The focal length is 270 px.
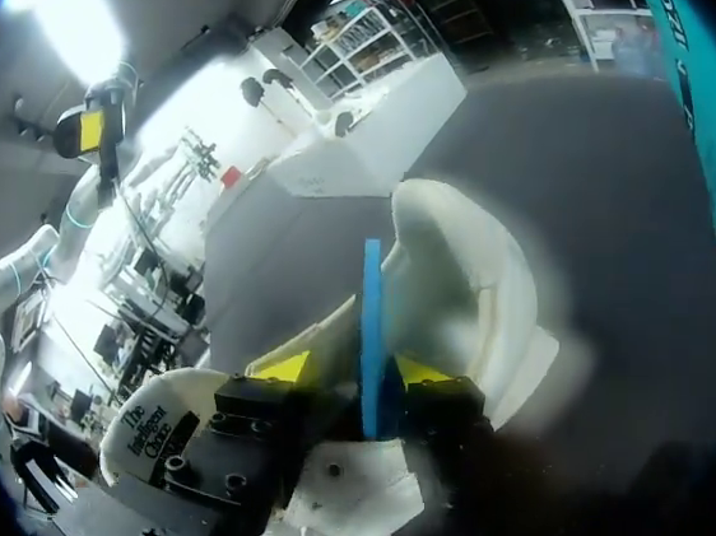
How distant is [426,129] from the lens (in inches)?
14.14

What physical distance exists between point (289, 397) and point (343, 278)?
22.6 cm

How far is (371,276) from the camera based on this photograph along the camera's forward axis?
4.31 inches

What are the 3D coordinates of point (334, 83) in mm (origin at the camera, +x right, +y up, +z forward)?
(-443, 3507, 4242)

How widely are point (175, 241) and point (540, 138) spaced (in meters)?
4.256

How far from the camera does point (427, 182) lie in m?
0.102

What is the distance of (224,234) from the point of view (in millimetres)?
1014

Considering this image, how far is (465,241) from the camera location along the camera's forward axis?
0.296 feet

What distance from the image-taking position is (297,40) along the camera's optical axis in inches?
146.77

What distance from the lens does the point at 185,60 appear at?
9.206ft

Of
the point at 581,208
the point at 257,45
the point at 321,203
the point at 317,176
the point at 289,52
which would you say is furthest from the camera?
the point at 289,52

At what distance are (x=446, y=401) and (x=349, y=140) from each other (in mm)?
302

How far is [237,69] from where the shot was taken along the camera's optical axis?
340.2cm

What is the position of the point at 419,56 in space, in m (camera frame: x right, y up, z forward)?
(0.785, 2.622, 2.526)

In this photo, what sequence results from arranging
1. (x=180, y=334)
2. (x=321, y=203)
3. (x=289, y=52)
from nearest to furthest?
(x=321, y=203) < (x=180, y=334) < (x=289, y=52)

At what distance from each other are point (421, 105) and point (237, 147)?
14.402 feet

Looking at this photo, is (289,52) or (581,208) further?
(289,52)

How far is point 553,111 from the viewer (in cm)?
22.2

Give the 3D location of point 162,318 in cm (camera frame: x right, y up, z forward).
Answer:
(-148.7, -40.7, 163.5)

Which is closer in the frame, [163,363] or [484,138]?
[484,138]

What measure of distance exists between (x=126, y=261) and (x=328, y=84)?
4.607 meters

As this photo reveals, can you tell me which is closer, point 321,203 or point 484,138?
point 484,138

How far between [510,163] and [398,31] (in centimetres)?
338.9
